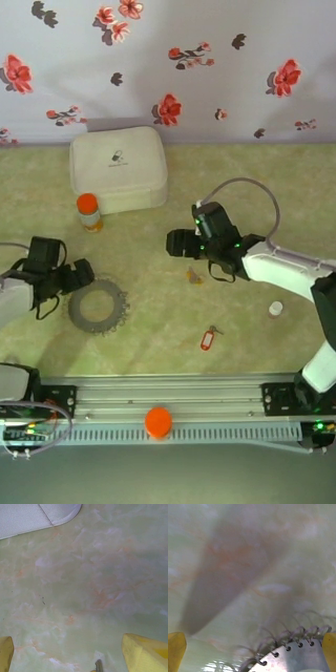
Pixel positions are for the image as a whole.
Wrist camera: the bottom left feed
Q: What lateral offset do the fingertips have to make up to be aligned with the case at (x=14, y=518) (cm)?
A: Left 8.0 cm
Q: What is the projected distance from the fingertips to the case at (x=14, y=518) along the approach direction (cm)?
A: 17.1 cm
Q: To point my fingers straight at the case at (x=14, y=518), up or down in my image?
A: Up
